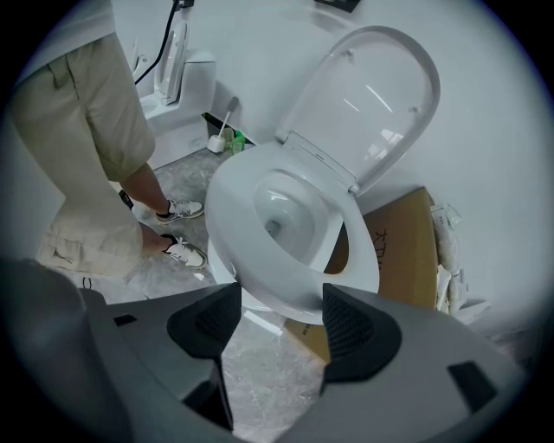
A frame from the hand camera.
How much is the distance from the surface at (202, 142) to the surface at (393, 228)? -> 132 cm.
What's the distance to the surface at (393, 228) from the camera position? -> 46 cm.
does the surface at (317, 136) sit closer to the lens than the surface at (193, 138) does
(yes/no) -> Yes.
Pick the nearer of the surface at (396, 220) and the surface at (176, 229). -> The surface at (396, 220).
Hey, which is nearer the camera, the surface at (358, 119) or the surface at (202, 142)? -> The surface at (358, 119).
